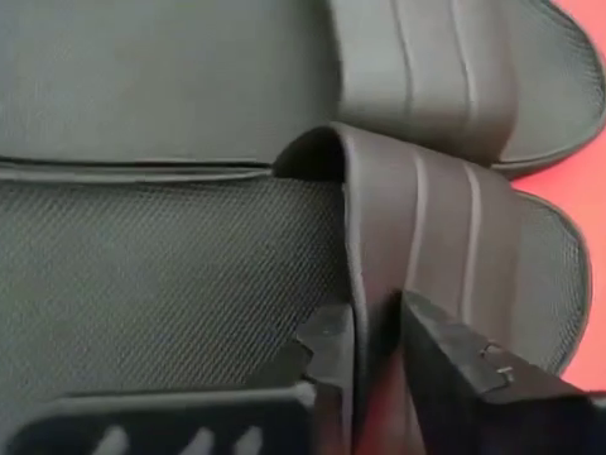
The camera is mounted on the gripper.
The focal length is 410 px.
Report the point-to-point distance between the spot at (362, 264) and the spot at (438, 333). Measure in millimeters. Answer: Estimated: 28 mm.
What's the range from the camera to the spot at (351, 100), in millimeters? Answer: Maybe 122 mm.
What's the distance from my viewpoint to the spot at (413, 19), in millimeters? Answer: Roughly 129 mm.
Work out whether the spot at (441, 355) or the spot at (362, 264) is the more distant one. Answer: the spot at (362, 264)
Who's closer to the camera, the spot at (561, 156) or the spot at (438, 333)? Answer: The spot at (438, 333) is closer to the camera.
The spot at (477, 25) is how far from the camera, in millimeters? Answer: 135 mm, roughly.
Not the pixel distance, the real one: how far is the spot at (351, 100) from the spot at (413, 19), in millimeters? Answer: Approximately 36 mm.
